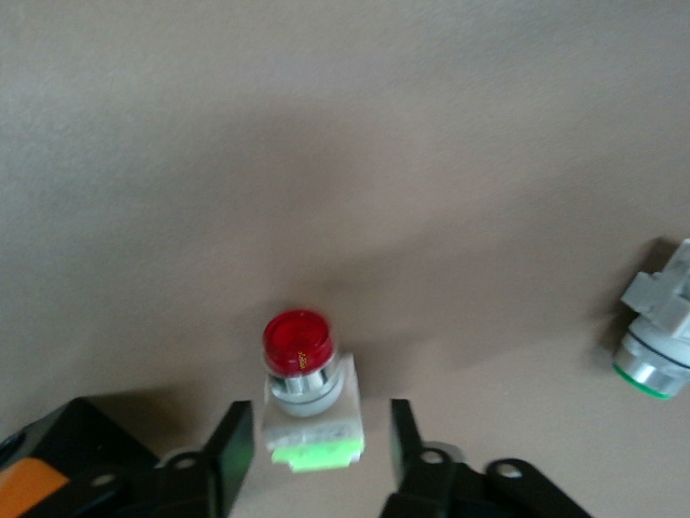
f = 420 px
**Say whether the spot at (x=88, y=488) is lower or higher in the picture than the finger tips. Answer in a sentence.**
In the picture, the spot at (x=88, y=488) appears lower than the finger tips.

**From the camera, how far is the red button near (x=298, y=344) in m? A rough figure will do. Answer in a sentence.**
The red button near (x=298, y=344) lies at roughly 0.15 metres from the camera.

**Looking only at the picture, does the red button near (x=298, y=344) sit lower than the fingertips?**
No.

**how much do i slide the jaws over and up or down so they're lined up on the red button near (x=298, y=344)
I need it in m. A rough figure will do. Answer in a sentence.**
The horizontal and vertical correction to target the red button near (x=298, y=344) is 0.01 metres left and 0.03 metres up.

